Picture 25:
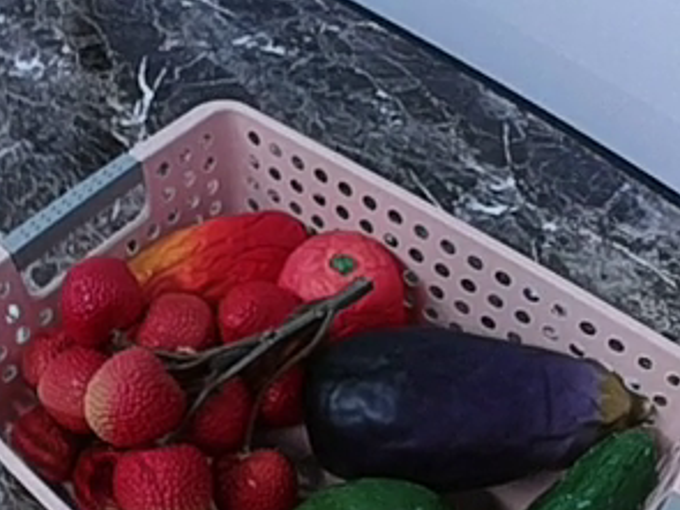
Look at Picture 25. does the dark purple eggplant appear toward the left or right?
right
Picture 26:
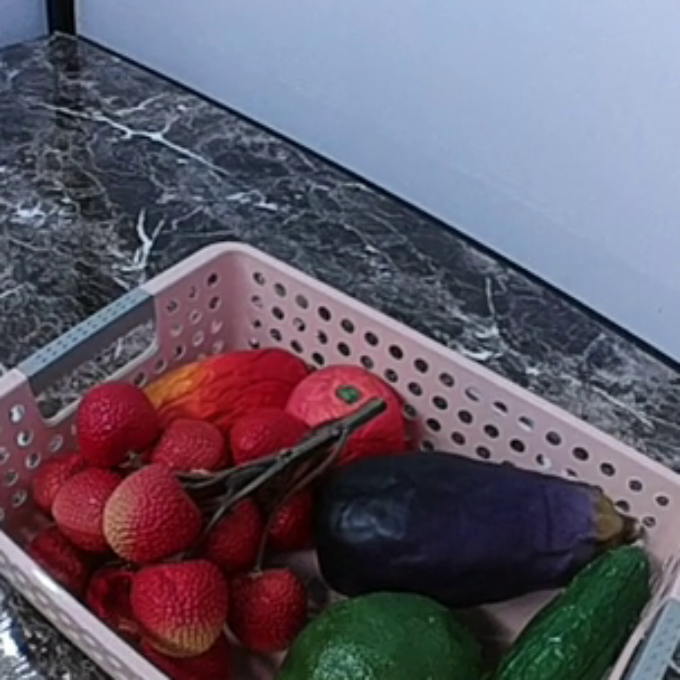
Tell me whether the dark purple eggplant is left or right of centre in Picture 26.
right
